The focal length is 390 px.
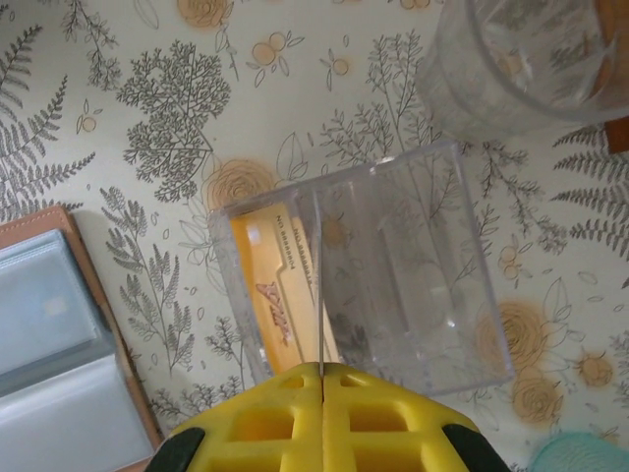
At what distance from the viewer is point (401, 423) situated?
0.230 ft

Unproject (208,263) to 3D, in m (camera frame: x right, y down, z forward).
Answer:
(-0.060, 0.015, 0.213)

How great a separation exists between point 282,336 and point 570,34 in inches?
7.99

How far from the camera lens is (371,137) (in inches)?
8.37

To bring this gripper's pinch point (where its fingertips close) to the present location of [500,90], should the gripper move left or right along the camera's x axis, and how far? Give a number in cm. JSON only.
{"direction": "right", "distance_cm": 6.0}

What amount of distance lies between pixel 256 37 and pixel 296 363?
17.2cm

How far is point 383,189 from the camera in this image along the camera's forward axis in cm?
21.4

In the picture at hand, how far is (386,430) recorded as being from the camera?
0.240 feet

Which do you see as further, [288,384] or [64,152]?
[64,152]

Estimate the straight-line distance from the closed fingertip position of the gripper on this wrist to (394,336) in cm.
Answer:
13.4

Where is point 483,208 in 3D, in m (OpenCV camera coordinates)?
(0.094, -0.015, 0.217)

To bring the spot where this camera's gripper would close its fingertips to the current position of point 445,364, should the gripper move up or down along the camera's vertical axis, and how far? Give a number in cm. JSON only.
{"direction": "down", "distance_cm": 3.9}

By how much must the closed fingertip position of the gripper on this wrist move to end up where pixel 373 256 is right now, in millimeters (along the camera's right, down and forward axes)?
(30, -24, 122)

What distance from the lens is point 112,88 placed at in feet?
0.676

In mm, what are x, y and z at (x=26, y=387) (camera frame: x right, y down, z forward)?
(-155, 81, 201)

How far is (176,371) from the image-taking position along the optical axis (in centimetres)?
21.5

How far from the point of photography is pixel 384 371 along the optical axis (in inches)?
8.64

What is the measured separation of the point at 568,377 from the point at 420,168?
15.2 centimetres

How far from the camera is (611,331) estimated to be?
0.733ft

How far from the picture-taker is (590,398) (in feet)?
0.739

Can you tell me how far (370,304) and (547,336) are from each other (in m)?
0.107

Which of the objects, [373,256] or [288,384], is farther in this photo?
[373,256]

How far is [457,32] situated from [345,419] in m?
0.132

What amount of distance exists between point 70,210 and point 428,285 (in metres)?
0.203
